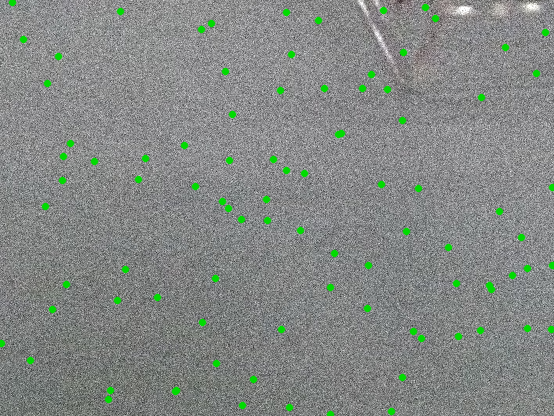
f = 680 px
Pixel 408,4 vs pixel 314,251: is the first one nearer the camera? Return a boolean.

False

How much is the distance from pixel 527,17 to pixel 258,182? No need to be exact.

Just about 5 inches.

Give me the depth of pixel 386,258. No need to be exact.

Approximately 7 inches.

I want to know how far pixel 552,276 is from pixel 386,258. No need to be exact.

The distance is about 2 inches.

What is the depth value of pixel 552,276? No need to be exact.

Its depth is about 7 inches.

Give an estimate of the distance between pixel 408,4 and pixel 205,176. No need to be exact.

Looks like 4 inches.

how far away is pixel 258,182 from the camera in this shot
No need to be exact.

That's 8 inches.

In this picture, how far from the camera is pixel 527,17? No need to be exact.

That's 10 inches.

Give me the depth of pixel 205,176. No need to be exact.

7 inches.

